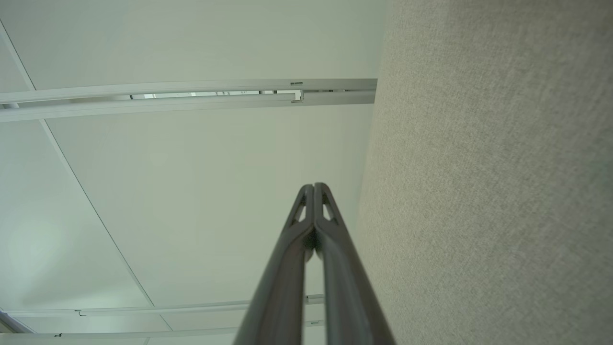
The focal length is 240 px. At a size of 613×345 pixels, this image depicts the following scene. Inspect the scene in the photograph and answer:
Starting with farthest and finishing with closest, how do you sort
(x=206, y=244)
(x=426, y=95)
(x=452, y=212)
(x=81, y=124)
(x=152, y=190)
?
(x=206, y=244) → (x=152, y=190) → (x=81, y=124) → (x=426, y=95) → (x=452, y=212)

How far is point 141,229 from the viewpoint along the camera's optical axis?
2.792ft

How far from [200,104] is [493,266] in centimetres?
70.2

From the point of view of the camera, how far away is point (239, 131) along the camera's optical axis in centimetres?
70.5

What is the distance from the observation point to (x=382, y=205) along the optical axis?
0.328 meters

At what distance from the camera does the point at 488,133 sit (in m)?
0.148

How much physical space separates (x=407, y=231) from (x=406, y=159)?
0.257ft

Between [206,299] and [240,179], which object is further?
[206,299]

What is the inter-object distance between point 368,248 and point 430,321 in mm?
190

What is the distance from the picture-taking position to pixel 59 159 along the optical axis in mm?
692

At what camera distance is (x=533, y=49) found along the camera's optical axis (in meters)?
0.116

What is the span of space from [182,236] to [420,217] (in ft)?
2.930

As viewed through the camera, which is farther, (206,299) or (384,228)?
(206,299)

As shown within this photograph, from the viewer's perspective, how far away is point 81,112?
0.636 m

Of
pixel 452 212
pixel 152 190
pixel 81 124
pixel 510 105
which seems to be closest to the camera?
pixel 510 105

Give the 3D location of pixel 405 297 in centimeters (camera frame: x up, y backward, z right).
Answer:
(-14.2, -26.4, 11.5)

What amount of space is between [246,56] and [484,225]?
2.084ft

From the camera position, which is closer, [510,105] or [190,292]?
[510,105]

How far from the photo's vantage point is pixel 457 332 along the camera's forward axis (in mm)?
182

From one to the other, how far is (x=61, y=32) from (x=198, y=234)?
2.320ft

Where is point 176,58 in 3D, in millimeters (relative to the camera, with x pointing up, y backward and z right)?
(298, -604, -331)

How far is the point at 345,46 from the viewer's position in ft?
2.027

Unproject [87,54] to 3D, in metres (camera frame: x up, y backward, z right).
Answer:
(0.305, -0.580, -0.559)
